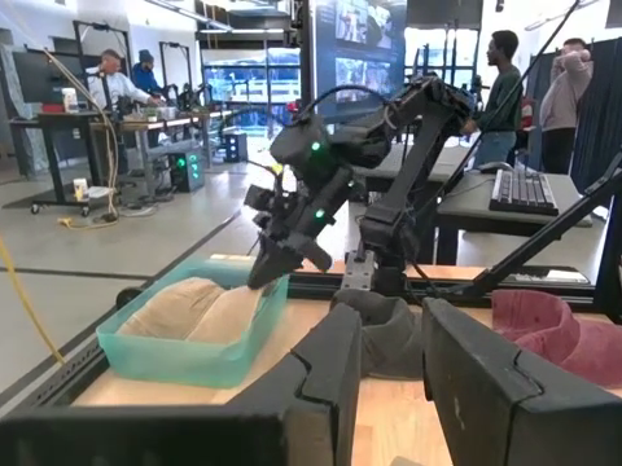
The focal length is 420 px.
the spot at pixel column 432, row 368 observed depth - 3.7 inches
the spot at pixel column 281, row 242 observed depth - 21.8 inches
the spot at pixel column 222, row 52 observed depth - 213.3 inches
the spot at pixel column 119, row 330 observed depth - 21.1 inches
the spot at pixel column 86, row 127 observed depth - 167.7 inches
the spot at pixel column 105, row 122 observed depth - 166.1 inches
